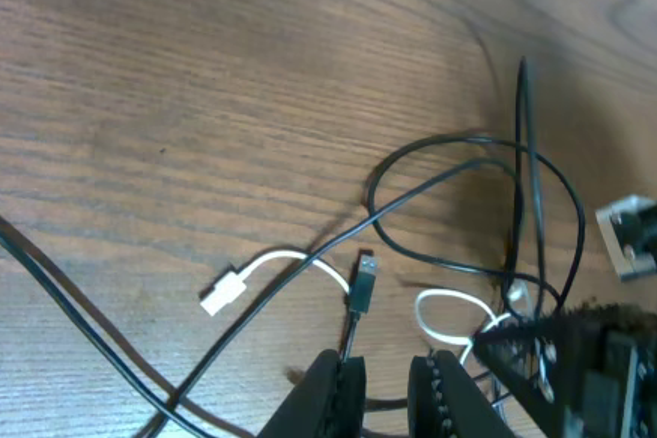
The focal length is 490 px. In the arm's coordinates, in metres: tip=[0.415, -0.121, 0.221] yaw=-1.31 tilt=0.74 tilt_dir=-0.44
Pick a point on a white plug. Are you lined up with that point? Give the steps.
White plug: at (227, 289)
Spot straight below the gripper: (191, 288)
Error right in the image ~ 0.020 m
Error up in the image ~ -0.001 m
Image right, in the arm's axes = (cos(yaw), sin(yaw)) = (cos(-1.31), sin(-1.31)) = (0.258, -0.966)
Image up, in the arm's axes = (-sin(yaw), cos(yaw)) = (0.966, 0.258)
Move = error right * image right + error up * image up = 0.020 * (0.258, -0.966) + (-0.001) * (0.966, 0.258) = (0.004, -0.020) m
New position = tip + move = (0.415, -0.121) + (0.004, -0.020) = (0.419, -0.141) m
Length of the move = sqrt(0.004**2 + (-0.020)**2) = 0.02040 m
Lined up (within 0.02 m)? 0.02040 >= 0.02, so no
